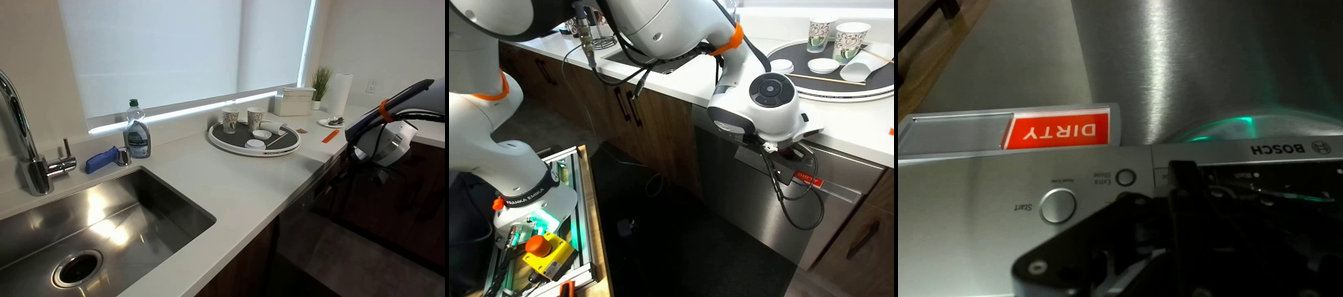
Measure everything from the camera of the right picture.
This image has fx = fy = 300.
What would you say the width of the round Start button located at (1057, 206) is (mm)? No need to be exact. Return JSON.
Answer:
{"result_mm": 22}
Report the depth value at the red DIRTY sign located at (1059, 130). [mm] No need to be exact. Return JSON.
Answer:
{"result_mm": 233}
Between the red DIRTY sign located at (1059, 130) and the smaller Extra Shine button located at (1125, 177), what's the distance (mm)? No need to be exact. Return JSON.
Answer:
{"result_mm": 74}
